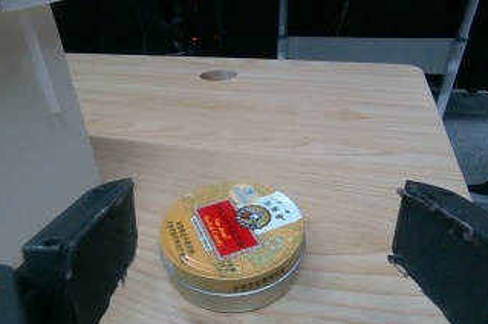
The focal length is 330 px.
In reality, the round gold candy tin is 0.066 metres wide.
